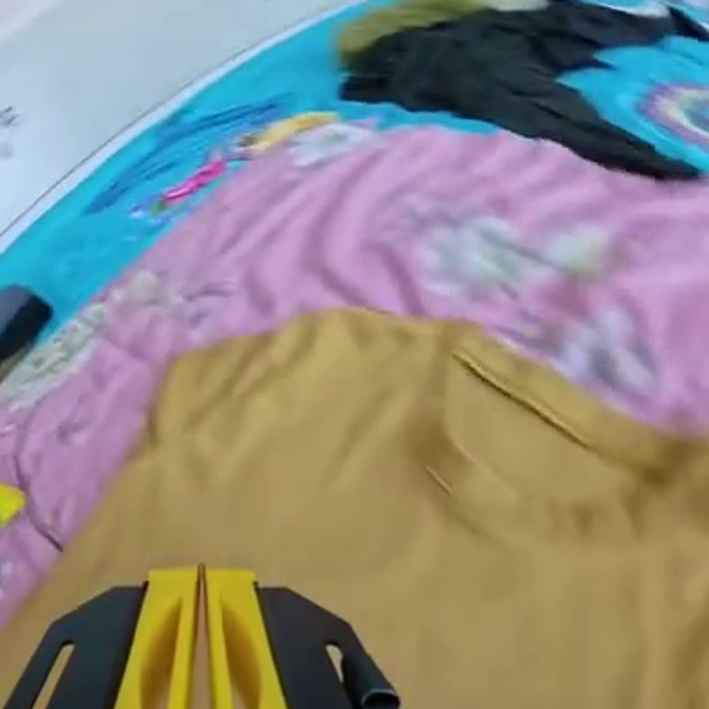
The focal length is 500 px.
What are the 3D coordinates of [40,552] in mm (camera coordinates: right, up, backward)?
(-278, -162, -368)

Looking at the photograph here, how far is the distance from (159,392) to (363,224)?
26.9 cm

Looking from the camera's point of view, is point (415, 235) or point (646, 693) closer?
point (646, 693)

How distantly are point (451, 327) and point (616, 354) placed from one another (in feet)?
0.40

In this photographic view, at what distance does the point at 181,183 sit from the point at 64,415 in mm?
567

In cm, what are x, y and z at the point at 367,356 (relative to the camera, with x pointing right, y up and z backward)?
(1.0, -0.1, -40.7)

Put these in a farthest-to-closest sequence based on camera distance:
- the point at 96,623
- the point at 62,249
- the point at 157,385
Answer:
the point at 62,249 → the point at 157,385 → the point at 96,623

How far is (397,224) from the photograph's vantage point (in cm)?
53.3

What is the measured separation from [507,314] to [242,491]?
0.25 m

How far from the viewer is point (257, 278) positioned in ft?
1.78

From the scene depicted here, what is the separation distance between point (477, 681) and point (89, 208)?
1164 millimetres

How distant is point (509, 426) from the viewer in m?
0.34

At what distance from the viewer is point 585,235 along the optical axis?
0.45 meters

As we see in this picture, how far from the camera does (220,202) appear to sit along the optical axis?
2.474 feet

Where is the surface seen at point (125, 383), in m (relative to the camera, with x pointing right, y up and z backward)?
(-0.238, -0.020, -0.510)

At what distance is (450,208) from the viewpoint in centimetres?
53.2

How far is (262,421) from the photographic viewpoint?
397 millimetres

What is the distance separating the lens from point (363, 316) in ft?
1.43

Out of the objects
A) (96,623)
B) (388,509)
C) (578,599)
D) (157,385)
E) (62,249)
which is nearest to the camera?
(96,623)

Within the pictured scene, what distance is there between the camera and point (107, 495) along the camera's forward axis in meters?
0.39

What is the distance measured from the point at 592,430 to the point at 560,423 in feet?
0.07

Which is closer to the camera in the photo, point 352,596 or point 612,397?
point 352,596

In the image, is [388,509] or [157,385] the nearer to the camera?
[388,509]
